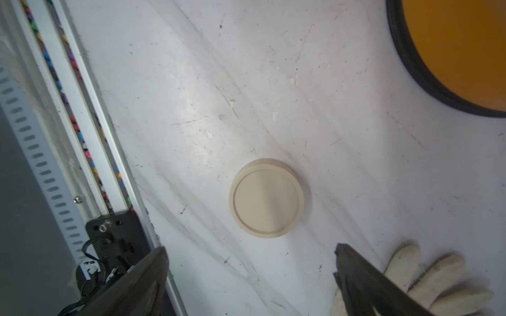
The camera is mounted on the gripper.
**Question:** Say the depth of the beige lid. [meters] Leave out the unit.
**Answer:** 0.190

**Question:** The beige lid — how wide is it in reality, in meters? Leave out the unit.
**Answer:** 0.078

